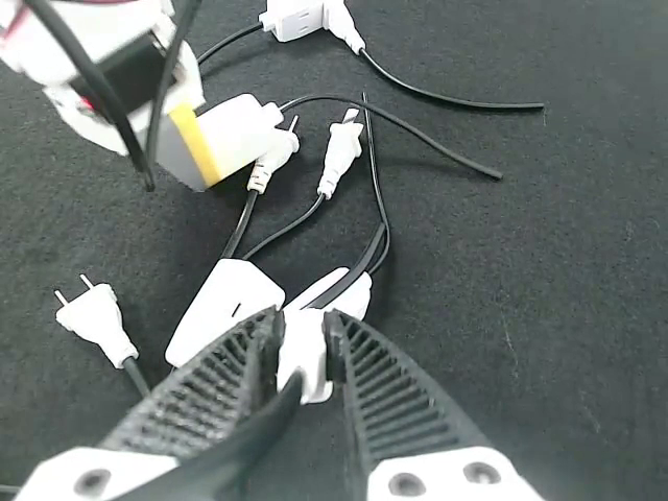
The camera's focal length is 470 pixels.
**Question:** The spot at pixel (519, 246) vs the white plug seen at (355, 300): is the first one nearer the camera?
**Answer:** no

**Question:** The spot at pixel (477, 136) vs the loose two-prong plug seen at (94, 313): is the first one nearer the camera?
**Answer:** no

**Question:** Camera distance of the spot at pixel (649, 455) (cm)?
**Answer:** 18.3 cm

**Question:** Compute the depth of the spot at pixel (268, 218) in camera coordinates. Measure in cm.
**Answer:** 24.1 cm

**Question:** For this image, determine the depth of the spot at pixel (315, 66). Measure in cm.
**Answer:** 29.8 cm

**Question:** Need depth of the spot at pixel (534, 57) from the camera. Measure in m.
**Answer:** 0.298 m

